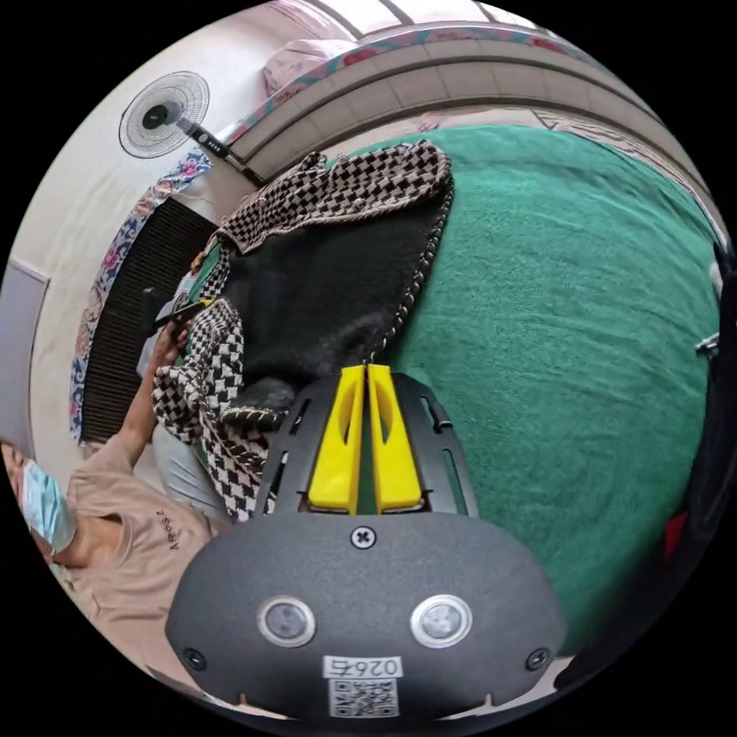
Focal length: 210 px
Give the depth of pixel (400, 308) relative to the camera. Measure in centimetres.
31.1
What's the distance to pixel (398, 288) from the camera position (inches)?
12.9
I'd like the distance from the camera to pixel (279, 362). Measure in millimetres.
401
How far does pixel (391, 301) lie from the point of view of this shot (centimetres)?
33.3
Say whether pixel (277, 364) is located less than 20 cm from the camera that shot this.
No
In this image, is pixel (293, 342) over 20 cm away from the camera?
Yes
